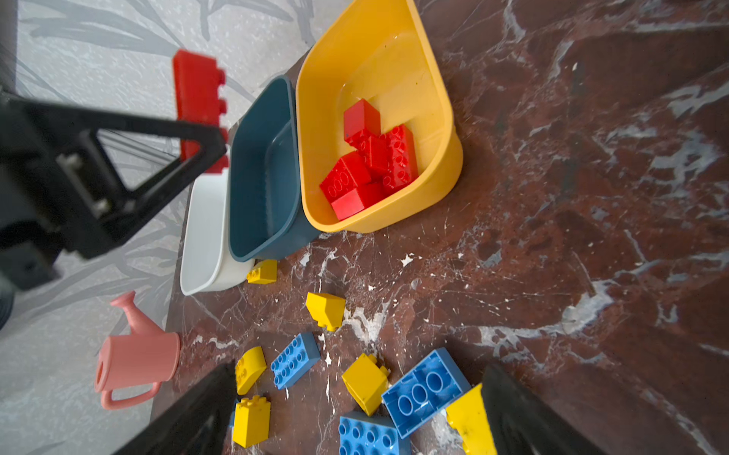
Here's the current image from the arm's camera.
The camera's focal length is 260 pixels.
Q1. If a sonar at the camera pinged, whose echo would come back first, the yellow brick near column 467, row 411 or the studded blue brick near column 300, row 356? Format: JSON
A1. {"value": "the yellow brick"}

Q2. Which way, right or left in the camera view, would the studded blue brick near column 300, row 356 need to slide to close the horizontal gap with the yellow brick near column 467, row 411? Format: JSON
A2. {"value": "right"}

